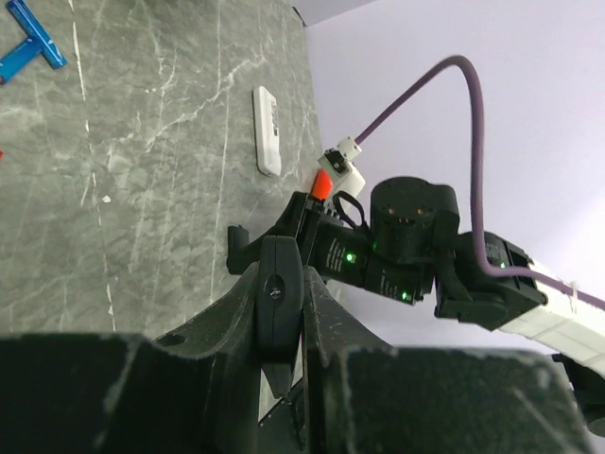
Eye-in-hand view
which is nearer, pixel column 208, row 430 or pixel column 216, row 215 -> pixel column 208, row 430
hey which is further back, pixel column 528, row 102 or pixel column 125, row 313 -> pixel column 528, row 102
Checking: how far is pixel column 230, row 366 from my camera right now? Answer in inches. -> about 2.6in
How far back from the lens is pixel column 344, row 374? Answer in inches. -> about 1.3in
